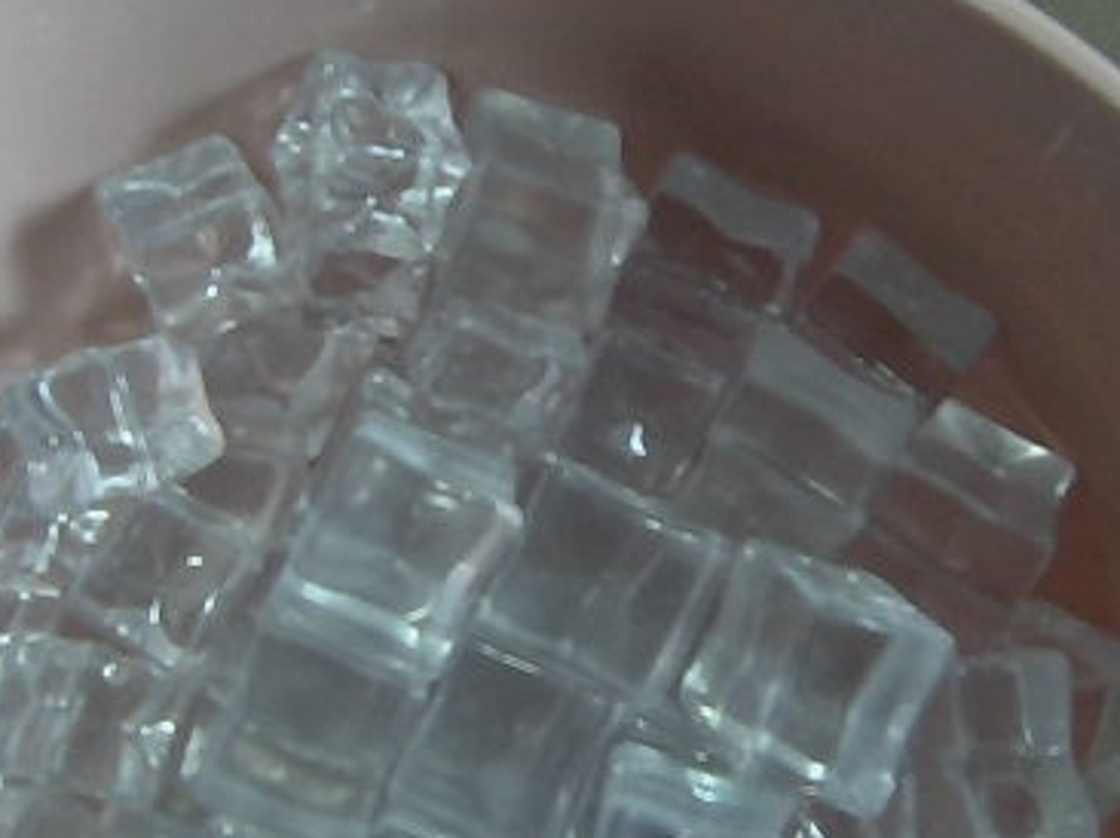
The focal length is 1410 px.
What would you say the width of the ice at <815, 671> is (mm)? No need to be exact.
28mm.
